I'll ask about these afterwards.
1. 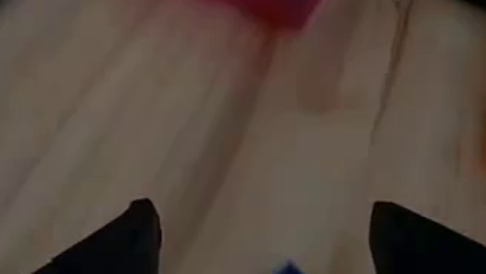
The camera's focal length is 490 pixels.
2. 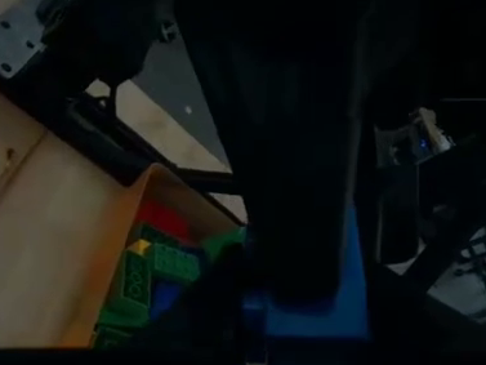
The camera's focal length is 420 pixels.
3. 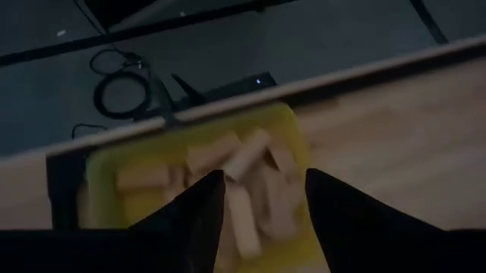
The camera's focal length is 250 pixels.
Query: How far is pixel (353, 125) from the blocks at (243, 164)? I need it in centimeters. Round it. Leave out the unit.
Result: 19
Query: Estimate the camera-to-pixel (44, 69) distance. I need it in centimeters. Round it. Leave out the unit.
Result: 137
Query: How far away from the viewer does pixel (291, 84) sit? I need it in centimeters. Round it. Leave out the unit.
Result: 38
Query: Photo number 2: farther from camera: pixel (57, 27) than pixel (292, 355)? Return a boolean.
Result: True
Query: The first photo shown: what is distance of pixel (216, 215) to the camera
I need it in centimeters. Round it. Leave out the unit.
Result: 40
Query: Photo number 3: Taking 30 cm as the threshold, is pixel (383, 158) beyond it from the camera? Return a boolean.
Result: True
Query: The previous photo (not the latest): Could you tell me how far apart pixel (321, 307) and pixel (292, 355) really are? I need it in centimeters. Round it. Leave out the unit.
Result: 1
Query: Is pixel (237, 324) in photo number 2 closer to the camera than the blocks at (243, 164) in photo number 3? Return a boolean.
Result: True
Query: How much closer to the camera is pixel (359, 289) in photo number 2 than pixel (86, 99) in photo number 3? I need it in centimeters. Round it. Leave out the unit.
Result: 123
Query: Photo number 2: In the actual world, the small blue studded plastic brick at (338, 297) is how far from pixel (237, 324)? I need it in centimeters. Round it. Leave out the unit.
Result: 2
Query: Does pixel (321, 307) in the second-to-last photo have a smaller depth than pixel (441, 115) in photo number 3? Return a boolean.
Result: True
